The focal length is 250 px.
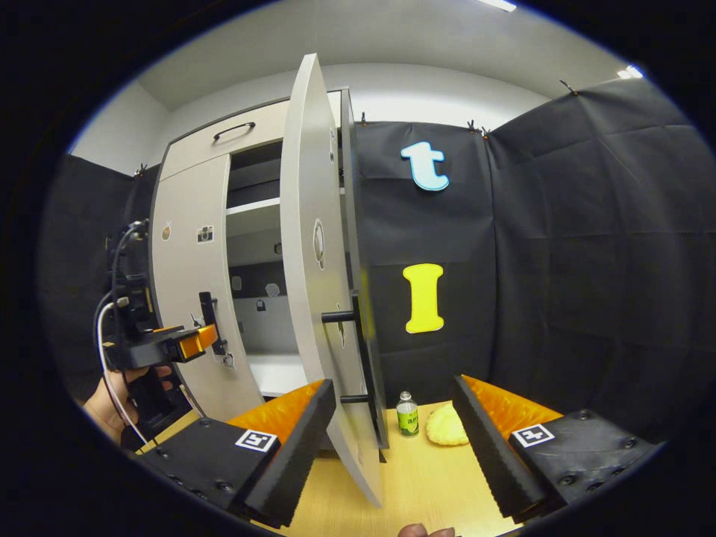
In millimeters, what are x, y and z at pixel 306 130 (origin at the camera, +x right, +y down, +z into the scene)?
(-23, -63, 81)

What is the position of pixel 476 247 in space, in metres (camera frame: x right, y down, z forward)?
(0.233, -0.047, 0.428)

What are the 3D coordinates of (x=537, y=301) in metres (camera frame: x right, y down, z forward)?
(0.326, 0.068, 0.344)

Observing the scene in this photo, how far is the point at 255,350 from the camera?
34.5 centimetres

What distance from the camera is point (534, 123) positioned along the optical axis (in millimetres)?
291

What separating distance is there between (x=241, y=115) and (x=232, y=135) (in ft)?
0.111

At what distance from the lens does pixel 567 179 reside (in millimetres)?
257

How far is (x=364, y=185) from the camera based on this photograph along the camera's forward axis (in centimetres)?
43.1

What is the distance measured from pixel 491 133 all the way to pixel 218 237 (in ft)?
1.976

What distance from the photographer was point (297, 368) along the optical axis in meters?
0.283

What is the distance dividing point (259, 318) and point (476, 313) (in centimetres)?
39.9

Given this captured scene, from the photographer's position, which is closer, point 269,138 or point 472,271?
point 269,138

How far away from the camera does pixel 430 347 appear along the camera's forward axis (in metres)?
0.430

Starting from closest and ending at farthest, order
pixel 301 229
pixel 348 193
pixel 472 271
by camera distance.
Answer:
pixel 301 229
pixel 348 193
pixel 472 271

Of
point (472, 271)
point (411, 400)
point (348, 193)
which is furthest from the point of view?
point (472, 271)

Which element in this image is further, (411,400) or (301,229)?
(411,400)

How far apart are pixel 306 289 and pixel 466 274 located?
419mm

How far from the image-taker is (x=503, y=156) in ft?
1.313

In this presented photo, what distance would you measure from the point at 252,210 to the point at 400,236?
0.283 meters

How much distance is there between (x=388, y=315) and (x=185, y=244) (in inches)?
14.05

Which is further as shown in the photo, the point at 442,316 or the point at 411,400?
the point at 442,316

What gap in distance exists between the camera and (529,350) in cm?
35.1

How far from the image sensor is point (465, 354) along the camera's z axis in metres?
0.426
